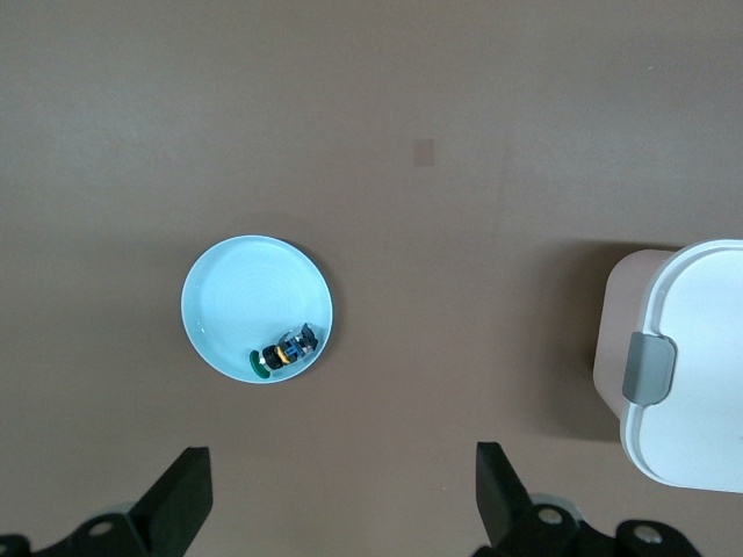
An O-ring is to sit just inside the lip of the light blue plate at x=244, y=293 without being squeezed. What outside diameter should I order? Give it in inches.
approx. 7in
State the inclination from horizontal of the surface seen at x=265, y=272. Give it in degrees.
approx. 2 deg
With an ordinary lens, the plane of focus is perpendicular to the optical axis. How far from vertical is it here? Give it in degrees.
approx. 79 deg
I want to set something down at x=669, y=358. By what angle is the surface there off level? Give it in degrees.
approx. 1 deg
